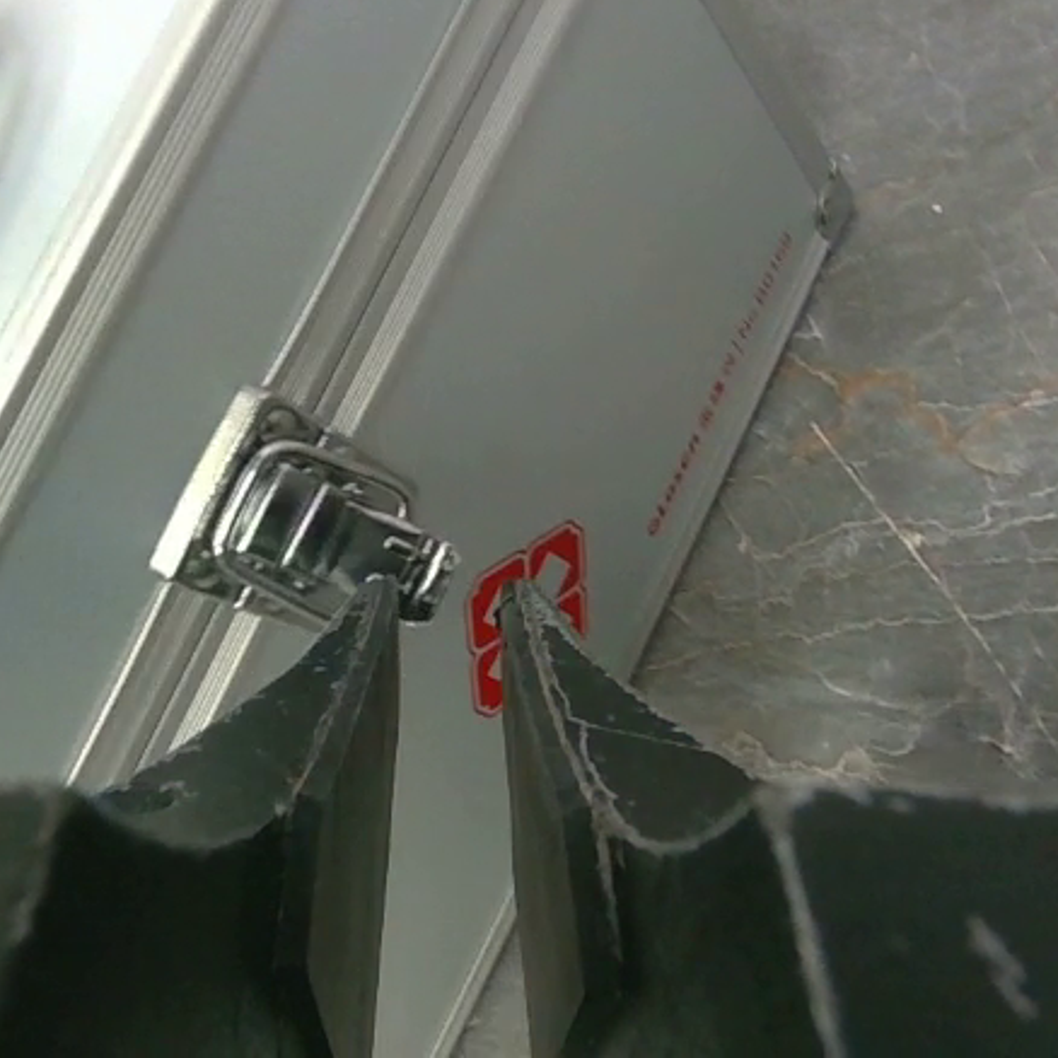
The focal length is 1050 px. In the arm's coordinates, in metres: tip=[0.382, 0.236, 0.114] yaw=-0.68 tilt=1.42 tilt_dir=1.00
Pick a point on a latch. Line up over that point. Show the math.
Latch: pixel (288, 527)
Going straight down, the gripper lands at: (724, 746)
Offset right in the picture ≈ -0.013 m
Offset up in the picture ≈ 0.007 m
Picture right, in the arm's axes = (cos(yaw), sin(yaw)) = (cos(-0.68), sin(-0.68)) = (0.778, -0.629)
Picture up, in the arm's axes = (-sin(yaw), cos(yaw)) = (0.629, 0.778)
Move = offset right × picture right + offset up × picture up = -0.013 × (0.778, -0.629) + 0.007 × (0.629, 0.778) = (-0.006, 0.014) m
New position = tip + move = (0.382, 0.236) + (-0.006, 0.014) = (0.376, 0.250) m
Distance to move = √((-0.006)² + 0.014²) = 0.015 m
Lined up already (within 0.02 m)? 0.015 < 0.02, so yes
